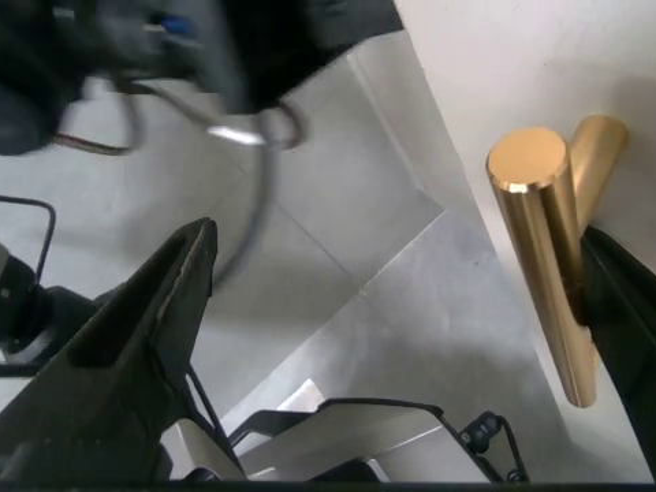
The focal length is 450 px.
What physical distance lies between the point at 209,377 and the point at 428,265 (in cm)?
47.7

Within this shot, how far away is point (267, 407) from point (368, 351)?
9.92 inches

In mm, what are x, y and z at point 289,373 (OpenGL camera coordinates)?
(-78, -264, -928)

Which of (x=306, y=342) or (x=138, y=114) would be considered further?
(x=306, y=342)

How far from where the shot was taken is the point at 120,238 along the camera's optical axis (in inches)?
25.84

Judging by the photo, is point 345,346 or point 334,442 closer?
point 334,442

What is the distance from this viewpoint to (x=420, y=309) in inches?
32.31

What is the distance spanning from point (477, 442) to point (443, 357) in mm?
245

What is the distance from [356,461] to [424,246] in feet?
1.46

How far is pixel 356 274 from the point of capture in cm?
86.8

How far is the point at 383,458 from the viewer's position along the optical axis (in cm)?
53.8

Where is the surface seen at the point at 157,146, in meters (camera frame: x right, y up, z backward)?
(-0.220, 0.129, -0.596)

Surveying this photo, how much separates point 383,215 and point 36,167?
523mm

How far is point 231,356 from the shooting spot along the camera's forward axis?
0.87 m

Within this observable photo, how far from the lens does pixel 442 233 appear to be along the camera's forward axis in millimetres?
859

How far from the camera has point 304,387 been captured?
2.947 feet

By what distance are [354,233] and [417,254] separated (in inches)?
5.83

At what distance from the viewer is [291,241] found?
758mm

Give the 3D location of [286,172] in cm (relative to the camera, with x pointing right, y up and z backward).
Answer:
(-6.1, 11.0, -67.8)

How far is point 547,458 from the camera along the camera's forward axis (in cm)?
61.8

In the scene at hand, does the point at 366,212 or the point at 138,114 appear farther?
the point at 366,212
